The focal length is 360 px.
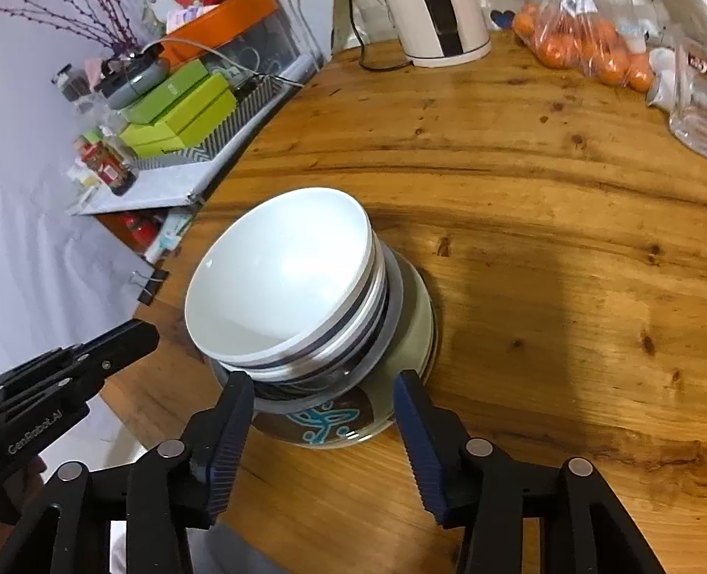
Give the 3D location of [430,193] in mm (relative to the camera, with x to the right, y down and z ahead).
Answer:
(69, -82, 303)

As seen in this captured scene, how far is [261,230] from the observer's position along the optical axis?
0.21 m

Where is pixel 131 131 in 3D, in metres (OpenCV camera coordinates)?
(-0.450, -0.324, 0.575)

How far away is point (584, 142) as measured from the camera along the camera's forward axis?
270 mm

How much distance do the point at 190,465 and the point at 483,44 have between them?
1.890 ft

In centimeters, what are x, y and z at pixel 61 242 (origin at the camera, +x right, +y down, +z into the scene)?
(-91.4, -14.2, 83.3)

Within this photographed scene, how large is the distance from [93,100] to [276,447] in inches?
34.50

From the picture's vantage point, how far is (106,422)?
103.8 centimetres

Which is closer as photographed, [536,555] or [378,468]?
[536,555]

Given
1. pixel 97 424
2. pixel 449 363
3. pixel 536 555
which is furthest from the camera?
pixel 97 424

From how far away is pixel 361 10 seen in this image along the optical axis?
0.53 meters

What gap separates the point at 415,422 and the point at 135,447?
4.843 ft

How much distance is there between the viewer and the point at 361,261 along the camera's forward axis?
15.6 centimetres

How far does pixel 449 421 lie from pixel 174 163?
2.244ft

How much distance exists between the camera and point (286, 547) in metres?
0.18

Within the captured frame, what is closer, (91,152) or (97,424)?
(91,152)

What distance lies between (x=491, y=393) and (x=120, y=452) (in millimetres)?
1459

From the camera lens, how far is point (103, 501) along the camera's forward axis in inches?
2.17

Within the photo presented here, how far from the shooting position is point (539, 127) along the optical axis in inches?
11.83

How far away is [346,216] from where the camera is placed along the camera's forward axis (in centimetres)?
18.4

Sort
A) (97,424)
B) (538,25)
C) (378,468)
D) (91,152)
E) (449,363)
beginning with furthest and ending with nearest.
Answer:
1. (97,424)
2. (91,152)
3. (538,25)
4. (449,363)
5. (378,468)

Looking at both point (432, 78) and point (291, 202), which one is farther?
point (432, 78)

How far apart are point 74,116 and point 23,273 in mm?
522
